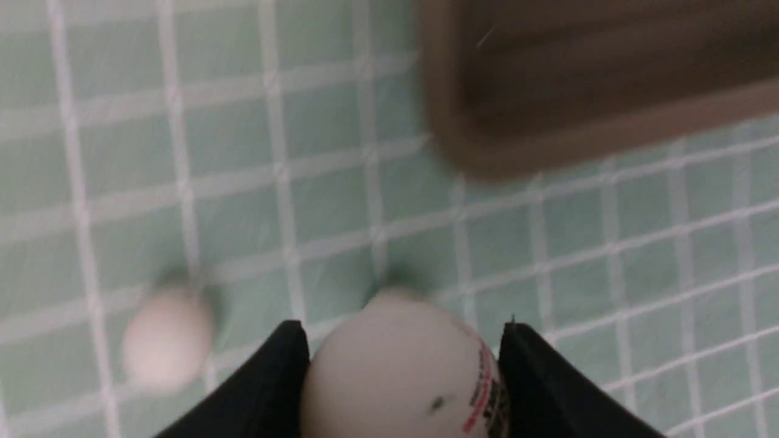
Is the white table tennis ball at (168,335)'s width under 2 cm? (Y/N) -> N
